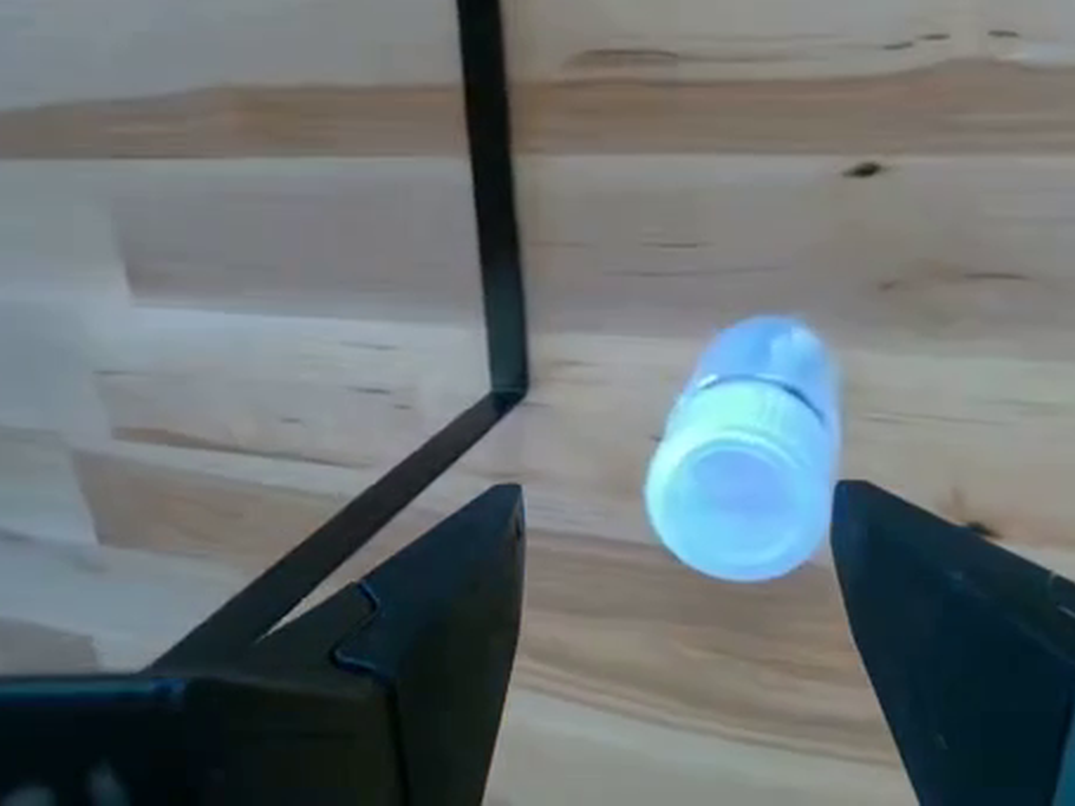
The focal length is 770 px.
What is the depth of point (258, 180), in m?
0.201
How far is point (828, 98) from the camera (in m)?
0.162
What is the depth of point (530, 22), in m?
0.171
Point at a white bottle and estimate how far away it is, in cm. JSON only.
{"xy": [740, 476], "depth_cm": 12.7}
